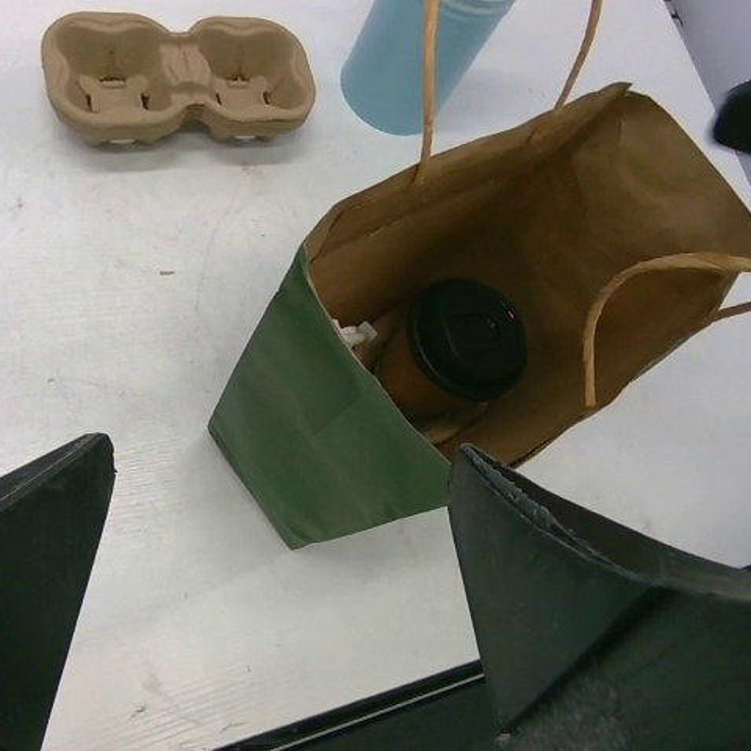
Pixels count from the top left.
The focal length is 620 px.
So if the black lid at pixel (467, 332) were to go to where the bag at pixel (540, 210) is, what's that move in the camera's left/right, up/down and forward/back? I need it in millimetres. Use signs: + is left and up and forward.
(-38, 71, -26)
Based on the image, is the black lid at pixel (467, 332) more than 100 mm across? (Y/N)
N.
